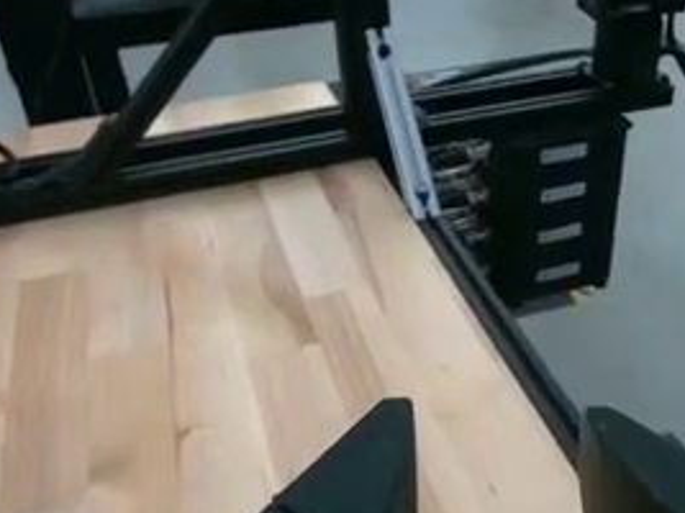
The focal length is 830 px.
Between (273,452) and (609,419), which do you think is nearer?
(609,419)

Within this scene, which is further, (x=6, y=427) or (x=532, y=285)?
(x=532, y=285)

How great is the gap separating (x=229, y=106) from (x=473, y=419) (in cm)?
44.4

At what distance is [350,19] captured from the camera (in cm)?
61.3

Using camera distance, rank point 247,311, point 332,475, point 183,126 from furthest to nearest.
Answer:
point 183,126, point 247,311, point 332,475

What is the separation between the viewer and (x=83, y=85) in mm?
947

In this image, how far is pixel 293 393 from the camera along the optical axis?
46.5 centimetres

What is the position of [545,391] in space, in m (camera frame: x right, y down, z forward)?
(0.112, 0.074, 0.447)

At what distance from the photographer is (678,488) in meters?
0.08

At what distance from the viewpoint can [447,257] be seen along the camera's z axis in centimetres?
55.9

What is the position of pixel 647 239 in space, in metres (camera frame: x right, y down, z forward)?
(0.750, -0.041, 1.977)

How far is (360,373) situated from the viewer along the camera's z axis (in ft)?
1.55

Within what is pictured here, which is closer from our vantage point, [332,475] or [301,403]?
[332,475]

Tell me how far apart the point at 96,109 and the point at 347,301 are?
54.5 centimetres

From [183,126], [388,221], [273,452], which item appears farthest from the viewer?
[183,126]

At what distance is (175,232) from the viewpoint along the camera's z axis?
61.7 centimetres

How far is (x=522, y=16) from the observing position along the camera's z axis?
315.3 centimetres

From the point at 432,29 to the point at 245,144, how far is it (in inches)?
100.40

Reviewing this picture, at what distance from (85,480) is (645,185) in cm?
203.5

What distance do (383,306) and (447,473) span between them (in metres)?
0.14

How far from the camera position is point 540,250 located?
769 millimetres

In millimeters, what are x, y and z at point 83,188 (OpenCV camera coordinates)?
(-192, -50, 650)

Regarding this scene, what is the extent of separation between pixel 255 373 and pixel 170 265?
13.4cm
